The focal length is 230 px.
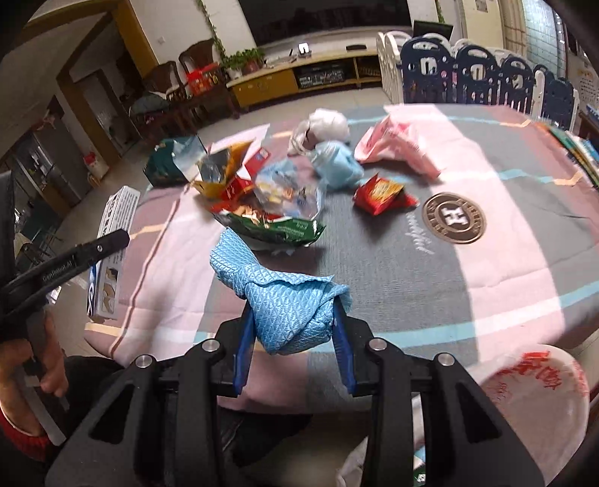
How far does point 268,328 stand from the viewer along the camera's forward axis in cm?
10.0

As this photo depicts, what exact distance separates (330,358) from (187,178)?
1.423ft

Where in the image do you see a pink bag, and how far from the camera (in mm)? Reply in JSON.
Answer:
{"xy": [401, 148], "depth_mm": 273}

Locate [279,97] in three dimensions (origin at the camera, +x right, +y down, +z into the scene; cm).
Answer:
(-19.0, -144.5, 197.4)

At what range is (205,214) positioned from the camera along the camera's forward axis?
35.1cm

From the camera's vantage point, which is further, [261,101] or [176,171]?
[261,101]

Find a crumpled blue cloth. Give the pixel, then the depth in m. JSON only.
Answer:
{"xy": [288, 299], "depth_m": 0.106}

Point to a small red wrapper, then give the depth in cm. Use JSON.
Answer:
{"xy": [382, 194], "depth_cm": 24.4}

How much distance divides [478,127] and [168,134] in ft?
10.322

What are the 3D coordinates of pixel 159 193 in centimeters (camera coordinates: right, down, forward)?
(-32.7, -11.6, 46.2)

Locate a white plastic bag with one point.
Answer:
(541, 405)

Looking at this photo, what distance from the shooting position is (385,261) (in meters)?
0.222

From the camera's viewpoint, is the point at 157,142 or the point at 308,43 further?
the point at 157,142

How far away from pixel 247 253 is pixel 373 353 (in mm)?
100

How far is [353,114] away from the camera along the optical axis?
1.466 ft

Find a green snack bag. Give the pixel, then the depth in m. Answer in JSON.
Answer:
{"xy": [280, 228], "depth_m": 0.238}

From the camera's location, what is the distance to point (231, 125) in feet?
6.530

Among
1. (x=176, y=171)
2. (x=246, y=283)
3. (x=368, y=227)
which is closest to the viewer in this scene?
(x=246, y=283)

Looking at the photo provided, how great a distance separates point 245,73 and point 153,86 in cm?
130.2

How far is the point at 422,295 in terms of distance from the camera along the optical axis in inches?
7.46

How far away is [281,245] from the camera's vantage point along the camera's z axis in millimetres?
251

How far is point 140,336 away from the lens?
237mm
